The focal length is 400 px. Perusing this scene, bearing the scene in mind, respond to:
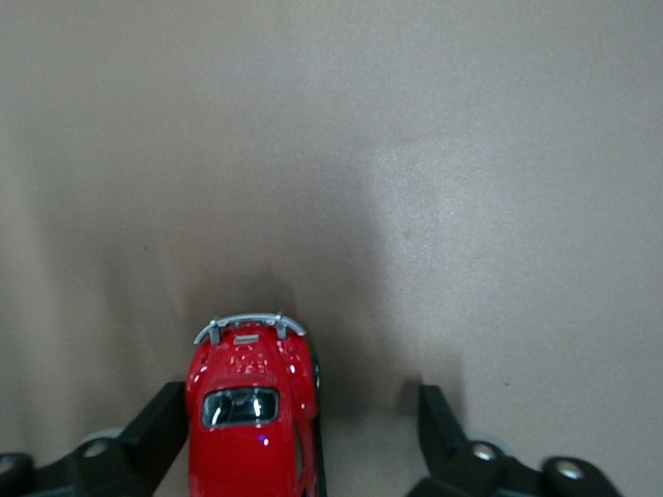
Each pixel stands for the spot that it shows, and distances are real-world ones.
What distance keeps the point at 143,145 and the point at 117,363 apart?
8.5 centimetres

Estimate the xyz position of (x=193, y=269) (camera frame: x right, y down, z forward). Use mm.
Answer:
(-54, 7, 152)

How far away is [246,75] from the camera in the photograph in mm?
148

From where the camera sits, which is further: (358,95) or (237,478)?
(358,95)

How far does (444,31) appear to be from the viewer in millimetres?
147

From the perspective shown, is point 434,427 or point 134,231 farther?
point 134,231

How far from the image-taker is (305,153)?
150 mm

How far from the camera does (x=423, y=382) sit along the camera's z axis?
154mm

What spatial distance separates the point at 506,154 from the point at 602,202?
4.1cm

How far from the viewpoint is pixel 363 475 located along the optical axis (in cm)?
15.6

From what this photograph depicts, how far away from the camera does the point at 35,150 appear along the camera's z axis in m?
0.15

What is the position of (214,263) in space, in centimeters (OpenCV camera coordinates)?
(-4.5, 0.5, 15.2)

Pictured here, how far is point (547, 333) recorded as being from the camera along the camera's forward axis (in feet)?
0.50

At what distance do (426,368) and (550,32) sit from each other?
13.4cm

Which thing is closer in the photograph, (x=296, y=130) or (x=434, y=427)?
(x=434, y=427)

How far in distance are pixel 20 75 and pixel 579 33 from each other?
0.21 meters

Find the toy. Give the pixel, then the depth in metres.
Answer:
(251, 415), 0.117 metres

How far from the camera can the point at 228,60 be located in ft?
0.48
